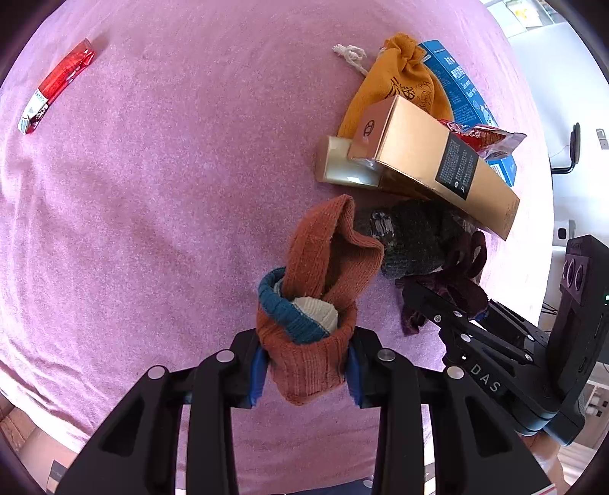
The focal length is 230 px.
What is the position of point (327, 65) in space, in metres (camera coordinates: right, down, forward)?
(0.019, -0.164, 0.152)

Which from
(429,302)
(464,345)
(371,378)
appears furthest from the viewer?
(429,302)

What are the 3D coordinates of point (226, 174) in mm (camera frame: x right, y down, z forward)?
(-51, -52, 139)

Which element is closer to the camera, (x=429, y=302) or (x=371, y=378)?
(x=371, y=378)

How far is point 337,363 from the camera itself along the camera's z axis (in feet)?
0.282

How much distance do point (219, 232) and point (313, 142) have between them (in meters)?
0.092

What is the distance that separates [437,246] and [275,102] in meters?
0.154

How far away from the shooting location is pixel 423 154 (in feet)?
0.319

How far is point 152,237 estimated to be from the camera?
0.127 meters

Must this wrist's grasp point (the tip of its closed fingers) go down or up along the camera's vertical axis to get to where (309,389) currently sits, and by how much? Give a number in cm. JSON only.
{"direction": "down", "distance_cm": 2.2}

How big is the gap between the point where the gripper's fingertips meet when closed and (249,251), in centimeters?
5.4

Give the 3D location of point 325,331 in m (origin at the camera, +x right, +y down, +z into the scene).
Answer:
(0.008, 0.029, 0.085)

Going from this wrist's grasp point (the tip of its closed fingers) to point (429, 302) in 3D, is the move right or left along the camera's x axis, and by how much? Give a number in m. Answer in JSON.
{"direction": "right", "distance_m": 0.084}

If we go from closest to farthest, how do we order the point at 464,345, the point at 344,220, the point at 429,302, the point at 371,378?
1. the point at 371,378
2. the point at 344,220
3. the point at 464,345
4. the point at 429,302

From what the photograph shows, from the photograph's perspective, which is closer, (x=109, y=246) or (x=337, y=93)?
(x=109, y=246)

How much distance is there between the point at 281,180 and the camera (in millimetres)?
150

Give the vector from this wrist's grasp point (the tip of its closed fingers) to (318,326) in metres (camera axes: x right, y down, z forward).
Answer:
(0.005, -0.008, -0.046)

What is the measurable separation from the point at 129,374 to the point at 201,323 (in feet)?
0.278

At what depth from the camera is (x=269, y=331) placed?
0.290 ft

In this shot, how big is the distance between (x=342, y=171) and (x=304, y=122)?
0.168 feet

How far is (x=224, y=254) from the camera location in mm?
142

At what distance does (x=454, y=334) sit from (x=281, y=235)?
13.1cm

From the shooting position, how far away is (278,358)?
0.085m

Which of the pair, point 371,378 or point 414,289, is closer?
point 371,378

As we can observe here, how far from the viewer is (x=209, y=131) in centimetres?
13.1

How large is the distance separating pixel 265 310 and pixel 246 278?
6.4 centimetres

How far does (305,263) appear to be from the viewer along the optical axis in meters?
0.086
